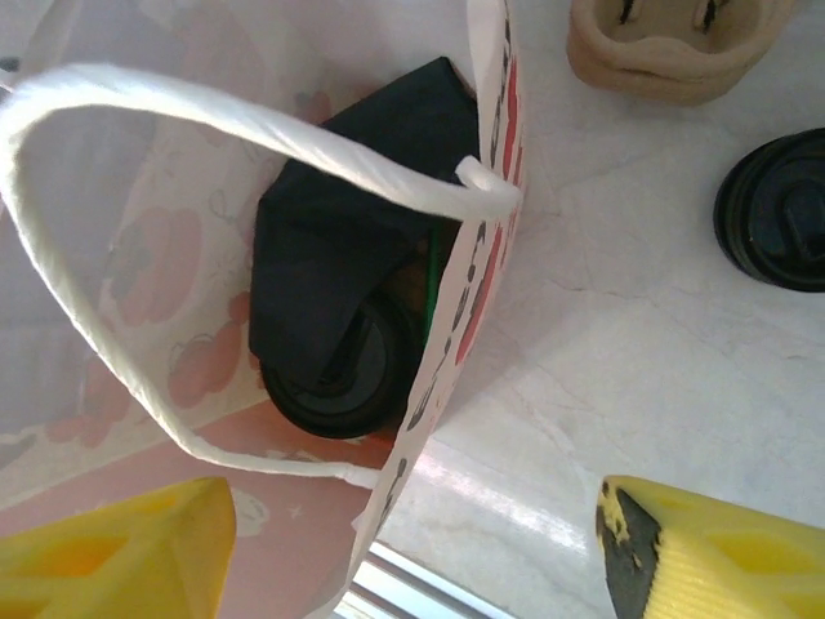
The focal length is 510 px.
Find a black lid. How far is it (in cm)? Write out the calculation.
Position in the image: (768, 216)
Endpoints: (769, 143), (769, 281)
Apparent size = 281 - 143 = 138 px
Real size: about 7.8 cm
Depth = focal length * real size / apparent size = 510 * 7.8 / 138 = 28.8 cm
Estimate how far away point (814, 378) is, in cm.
31.7
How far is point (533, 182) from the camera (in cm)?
36.0
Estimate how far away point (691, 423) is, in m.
0.335
